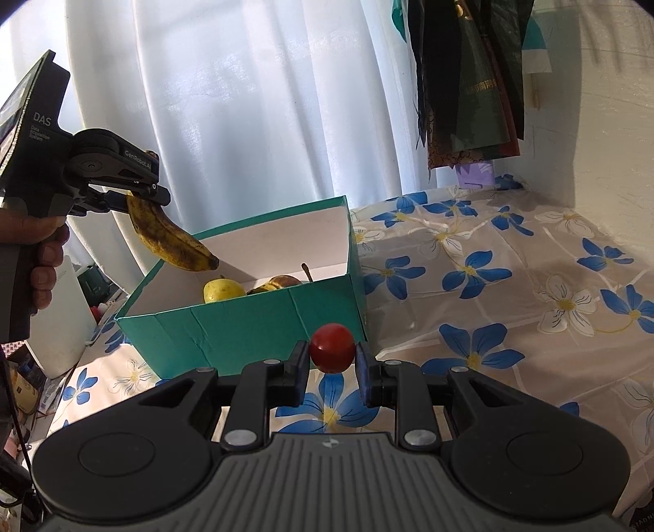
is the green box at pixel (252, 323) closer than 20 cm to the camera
No
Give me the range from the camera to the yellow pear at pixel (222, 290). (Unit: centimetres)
About 40.1 cm
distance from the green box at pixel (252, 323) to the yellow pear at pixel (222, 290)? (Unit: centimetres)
About 14.1 cm
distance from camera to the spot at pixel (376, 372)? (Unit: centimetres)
About 10.0 cm
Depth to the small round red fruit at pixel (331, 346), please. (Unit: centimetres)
About 12.7 cm
